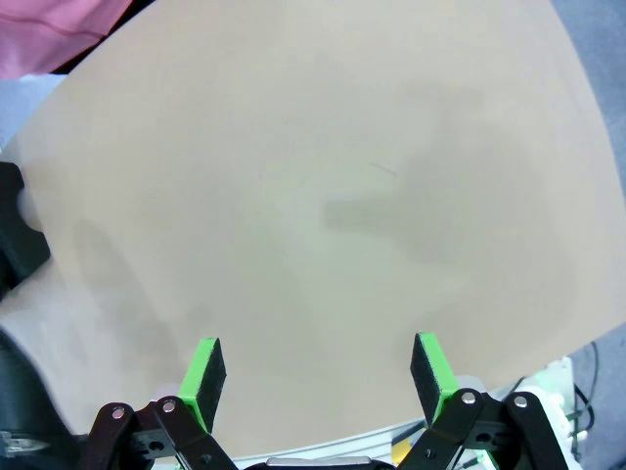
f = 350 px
The spot at pixel [283, 390] vs the spot at pixel [248, 103], which is nearer the lens?

spot at pixel [248, 103]

Given the spot at pixel [553, 165] and the spot at pixel [180, 328], return the one farther from the camera.

spot at pixel [180, 328]

What's the range from the camera to the spot at pixel [390, 335]? (in centimeters) No need to be exact.

37

